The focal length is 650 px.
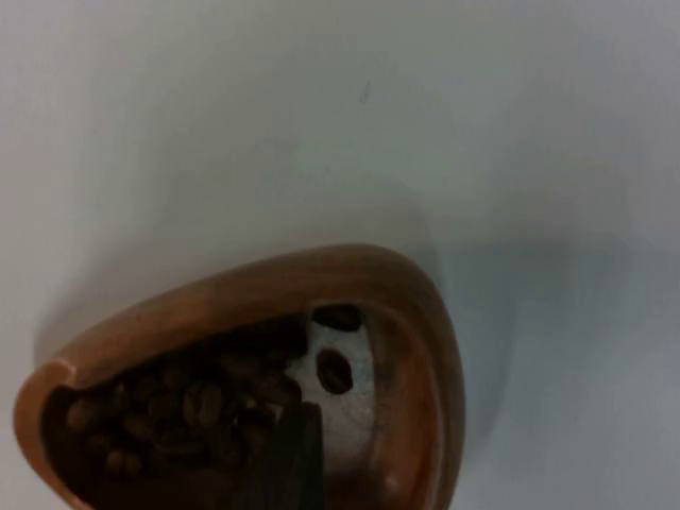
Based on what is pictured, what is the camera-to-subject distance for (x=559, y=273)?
15.4 centimetres

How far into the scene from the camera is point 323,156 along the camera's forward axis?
145mm

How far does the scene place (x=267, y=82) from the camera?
5.55 inches

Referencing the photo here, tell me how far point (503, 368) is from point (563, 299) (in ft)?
0.07

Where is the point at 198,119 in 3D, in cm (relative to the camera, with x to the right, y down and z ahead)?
(-3.1, -3.4, 14.2)

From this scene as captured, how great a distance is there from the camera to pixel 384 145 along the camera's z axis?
14.5 centimetres

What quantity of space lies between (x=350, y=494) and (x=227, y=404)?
0.123ft

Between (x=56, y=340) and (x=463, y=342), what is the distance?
0.315 feet

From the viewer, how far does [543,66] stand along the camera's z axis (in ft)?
0.47

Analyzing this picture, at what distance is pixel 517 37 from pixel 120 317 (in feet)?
0.34

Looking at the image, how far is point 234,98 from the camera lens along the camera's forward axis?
14.1 cm

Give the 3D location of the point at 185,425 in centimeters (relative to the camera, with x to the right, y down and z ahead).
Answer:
(-3.5, 3.5, 14.8)

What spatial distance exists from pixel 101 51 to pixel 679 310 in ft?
0.47

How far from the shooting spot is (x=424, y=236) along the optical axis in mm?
150

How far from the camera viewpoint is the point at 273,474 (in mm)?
89

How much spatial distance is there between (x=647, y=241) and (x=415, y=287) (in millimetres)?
59

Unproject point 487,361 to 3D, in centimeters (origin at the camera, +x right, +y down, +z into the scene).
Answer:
(3.6, 2.1, 15.8)

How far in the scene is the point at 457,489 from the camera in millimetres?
166
